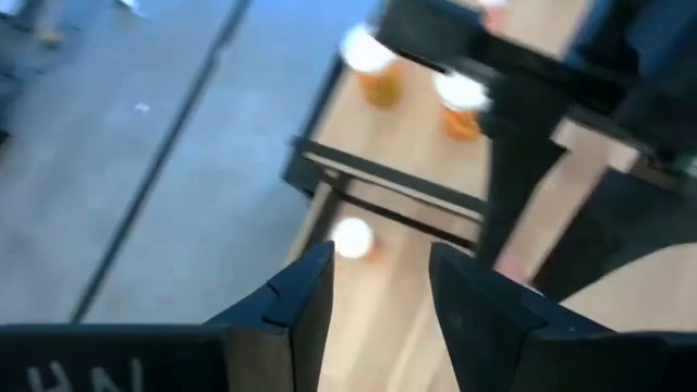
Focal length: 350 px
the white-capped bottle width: 50 millimeters
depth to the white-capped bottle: 403 millimeters
